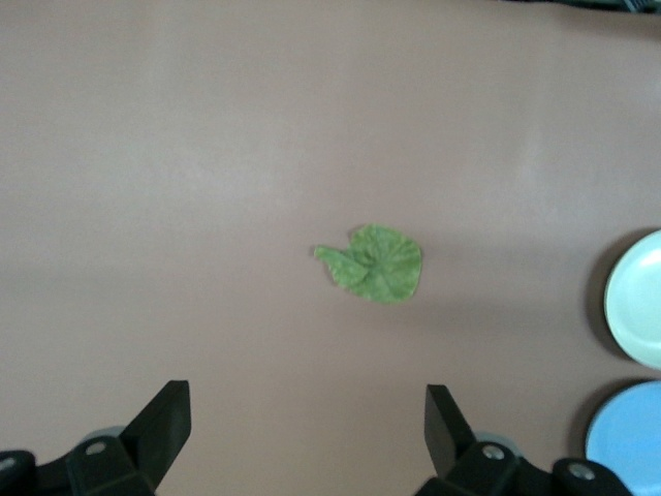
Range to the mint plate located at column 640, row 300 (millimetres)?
Approximately 556 mm.
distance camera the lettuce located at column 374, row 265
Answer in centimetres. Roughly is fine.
The depth is 55 cm.
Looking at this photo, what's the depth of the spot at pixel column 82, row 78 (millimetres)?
Estimated at 528 mm.
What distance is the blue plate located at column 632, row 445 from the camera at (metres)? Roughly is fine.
The depth is 0.58 m.
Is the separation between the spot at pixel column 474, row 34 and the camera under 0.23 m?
no
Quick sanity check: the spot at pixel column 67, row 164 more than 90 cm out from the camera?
no
